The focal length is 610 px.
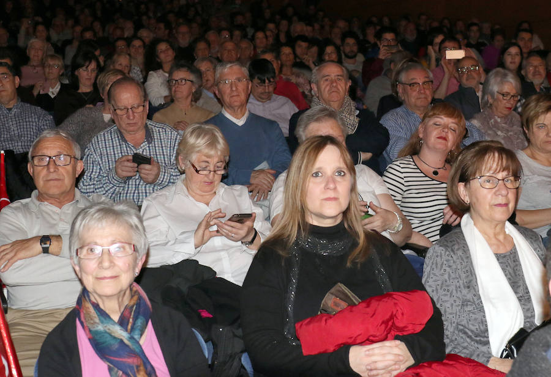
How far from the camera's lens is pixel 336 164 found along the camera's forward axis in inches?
90.4

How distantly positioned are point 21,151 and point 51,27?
6251 mm

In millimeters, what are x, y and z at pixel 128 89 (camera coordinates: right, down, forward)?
(-883, -595, 3666)

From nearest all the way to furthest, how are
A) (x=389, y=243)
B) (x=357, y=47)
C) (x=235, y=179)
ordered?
(x=389, y=243) → (x=235, y=179) → (x=357, y=47)

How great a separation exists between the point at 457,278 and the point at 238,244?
1.06 metres

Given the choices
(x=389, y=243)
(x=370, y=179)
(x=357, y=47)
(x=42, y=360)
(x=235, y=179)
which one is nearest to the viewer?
(x=42, y=360)

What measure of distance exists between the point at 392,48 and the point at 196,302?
537 centimetres

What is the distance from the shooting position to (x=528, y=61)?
6168 millimetres

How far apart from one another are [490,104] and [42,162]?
10.9 ft

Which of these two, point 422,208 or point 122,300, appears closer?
point 122,300

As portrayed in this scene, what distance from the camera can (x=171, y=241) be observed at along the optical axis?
113 inches

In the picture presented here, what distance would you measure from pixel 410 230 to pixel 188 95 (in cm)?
220

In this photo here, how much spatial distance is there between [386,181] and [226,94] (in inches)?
49.4

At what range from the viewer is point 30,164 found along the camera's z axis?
2826 millimetres

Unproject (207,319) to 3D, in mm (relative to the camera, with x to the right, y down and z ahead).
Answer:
(-271, 521, 2430)

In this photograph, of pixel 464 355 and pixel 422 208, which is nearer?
pixel 464 355

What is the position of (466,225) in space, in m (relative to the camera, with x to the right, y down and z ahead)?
(0.79, 0.15, 2.52)

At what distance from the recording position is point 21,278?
258 centimetres

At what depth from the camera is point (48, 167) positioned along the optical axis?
9.12ft

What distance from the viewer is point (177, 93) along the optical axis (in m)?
4.59

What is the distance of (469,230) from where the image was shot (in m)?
2.49

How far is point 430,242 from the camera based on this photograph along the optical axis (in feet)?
11.1

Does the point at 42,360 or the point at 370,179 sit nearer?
the point at 42,360
